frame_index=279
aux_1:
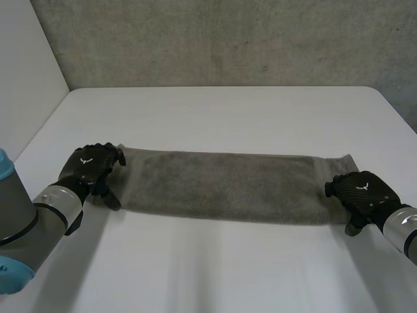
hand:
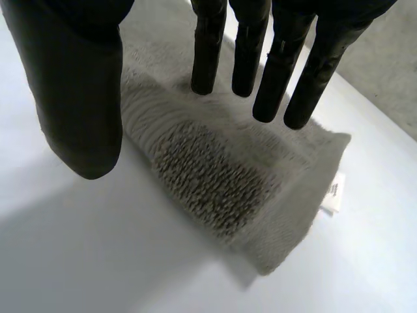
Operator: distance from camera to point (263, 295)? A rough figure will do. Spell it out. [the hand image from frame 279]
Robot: twenty-two centimetres
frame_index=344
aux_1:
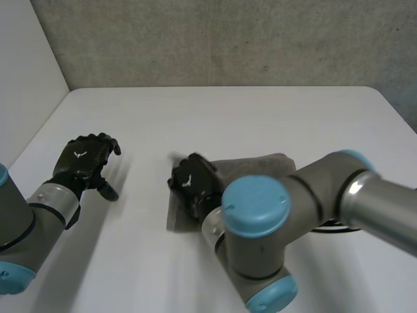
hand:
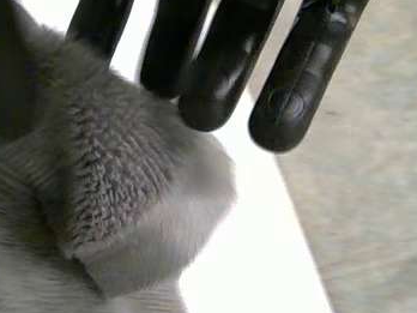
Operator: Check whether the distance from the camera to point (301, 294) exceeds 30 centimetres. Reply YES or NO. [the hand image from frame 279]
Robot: NO
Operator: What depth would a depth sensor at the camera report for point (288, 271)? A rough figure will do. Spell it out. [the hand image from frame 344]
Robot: fifty-five centimetres
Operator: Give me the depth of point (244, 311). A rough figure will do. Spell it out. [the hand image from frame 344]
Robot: thirty-nine centimetres
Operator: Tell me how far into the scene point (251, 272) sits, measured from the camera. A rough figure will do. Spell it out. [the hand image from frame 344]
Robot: forty-four centimetres
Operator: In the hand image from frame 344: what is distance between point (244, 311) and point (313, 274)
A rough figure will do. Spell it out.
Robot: twenty-eight centimetres
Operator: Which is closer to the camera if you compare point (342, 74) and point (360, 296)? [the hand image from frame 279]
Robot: point (360, 296)
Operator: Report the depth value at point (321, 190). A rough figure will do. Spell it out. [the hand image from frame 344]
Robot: sixty-nine centimetres
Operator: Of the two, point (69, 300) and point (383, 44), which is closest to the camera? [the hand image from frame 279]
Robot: point (69, 300)
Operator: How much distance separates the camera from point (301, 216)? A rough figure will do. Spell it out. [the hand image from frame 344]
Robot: seventy centimetres
